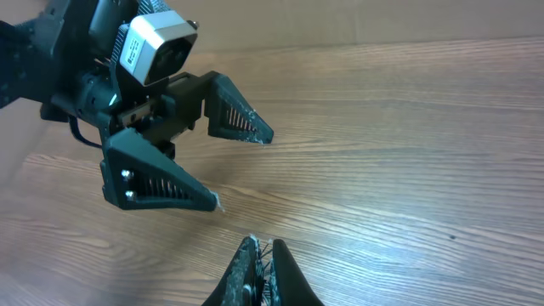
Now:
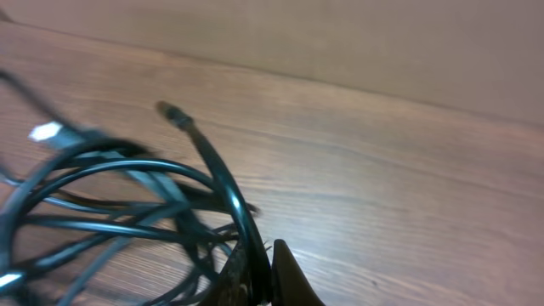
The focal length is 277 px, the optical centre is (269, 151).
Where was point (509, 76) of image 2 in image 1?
out of view
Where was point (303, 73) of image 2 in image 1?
[345, 38]
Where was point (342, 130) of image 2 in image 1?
[395, 84]
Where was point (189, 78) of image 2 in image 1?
[238, 67]
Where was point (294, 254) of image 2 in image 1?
[350, 211]
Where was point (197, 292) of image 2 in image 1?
hidden
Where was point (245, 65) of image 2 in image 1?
[288, 44]
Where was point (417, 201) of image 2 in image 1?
[499, 142]
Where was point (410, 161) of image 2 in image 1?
[484, 102]
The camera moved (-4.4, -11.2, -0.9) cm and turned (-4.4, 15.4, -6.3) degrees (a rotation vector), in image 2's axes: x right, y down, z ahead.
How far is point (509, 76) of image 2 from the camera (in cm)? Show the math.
Same point in image 1: out of view, so can't triangulate
Depth ≈ 50.7 cm
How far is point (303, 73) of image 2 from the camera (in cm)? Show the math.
Same point in image 1: (345, 38)
Lens distortion: small
Corrected for the turn = (345, 38) rotated by (4.4, -15.4, 6.3) degrees = (283, 23)
Disparity in y = 23 - 73 = -50 px
Pixels from centre = 23 - 151 = -128 px
Depth = (focal length × move down - pixels from centre × move ahead) / disparity = (277 × (-11.2) - (-128) × (-0.9)) / (-50) = (-3102.4 - 115.2) / (-50) = -3217.6 / (-50) = 64.4 cm
